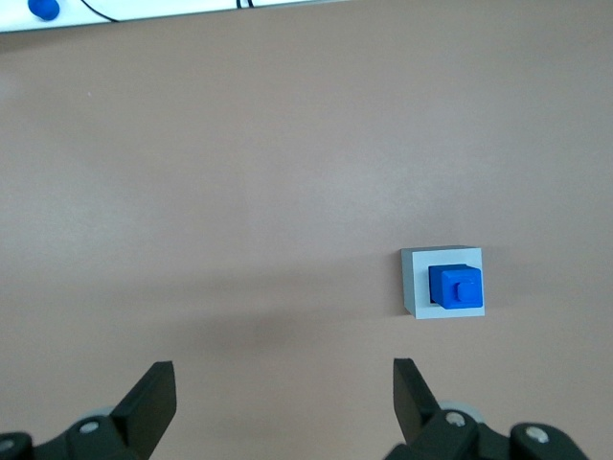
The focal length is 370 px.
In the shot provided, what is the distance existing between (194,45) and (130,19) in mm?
115

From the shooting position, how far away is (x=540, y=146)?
1.826 ft

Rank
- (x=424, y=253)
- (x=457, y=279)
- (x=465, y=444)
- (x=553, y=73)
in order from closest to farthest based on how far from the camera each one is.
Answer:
(x=465, y=444), (x=457, y=279), (x=424, y=253), (x=553, y=73)

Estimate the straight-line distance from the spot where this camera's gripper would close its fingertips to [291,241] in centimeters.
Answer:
42.6

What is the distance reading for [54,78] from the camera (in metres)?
0.598

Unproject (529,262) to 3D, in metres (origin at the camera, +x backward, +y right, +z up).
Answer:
(-0.559, 0.333, -0.048)

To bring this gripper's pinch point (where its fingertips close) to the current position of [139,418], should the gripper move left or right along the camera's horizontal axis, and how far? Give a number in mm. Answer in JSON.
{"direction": "left", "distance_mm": 42}

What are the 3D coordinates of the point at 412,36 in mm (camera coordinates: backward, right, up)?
(-566, 157, 299)

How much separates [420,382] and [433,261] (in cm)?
39.5

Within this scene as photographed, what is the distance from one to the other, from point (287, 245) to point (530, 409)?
0.449 meters

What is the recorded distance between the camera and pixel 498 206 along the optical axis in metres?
0.561

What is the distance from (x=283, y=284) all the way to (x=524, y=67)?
1.628 feet

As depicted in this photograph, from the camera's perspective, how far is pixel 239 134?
0.582 m

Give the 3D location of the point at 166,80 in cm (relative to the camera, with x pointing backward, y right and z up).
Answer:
(-58.8, -23.2, 24.2)

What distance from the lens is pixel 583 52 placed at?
552 mm

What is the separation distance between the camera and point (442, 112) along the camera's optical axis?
564 mm

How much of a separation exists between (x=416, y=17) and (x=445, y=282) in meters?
0.411

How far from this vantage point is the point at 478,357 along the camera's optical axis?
0.564m

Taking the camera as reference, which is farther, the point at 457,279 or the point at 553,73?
the point at 553,73

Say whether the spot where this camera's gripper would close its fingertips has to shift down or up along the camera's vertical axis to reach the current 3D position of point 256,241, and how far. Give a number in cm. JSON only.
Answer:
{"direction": "up", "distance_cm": 3.7}

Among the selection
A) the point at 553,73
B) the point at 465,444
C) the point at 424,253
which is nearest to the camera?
the point at 465,444

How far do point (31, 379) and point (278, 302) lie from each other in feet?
1.412

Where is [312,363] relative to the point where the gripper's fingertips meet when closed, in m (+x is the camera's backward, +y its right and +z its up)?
(-0.423, 0.013, -0.155)

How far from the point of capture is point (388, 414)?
22.49 inches

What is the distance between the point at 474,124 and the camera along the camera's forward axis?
562 mm

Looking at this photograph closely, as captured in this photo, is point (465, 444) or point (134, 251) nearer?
point (465, 444)

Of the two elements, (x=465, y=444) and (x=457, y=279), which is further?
(x=457, y=279)
